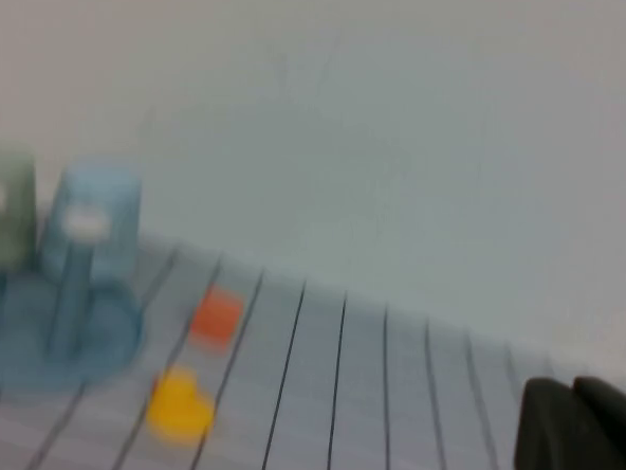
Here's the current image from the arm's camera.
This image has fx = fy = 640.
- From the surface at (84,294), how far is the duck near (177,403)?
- Around 3.7 inches
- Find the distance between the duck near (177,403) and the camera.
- Around 16.8 inches
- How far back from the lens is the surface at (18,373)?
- Around 16.9 inches
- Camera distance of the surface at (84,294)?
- Around 16.6 inches
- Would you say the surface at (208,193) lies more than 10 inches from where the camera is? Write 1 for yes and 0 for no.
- 1
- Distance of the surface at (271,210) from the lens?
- Around 24.2 inches
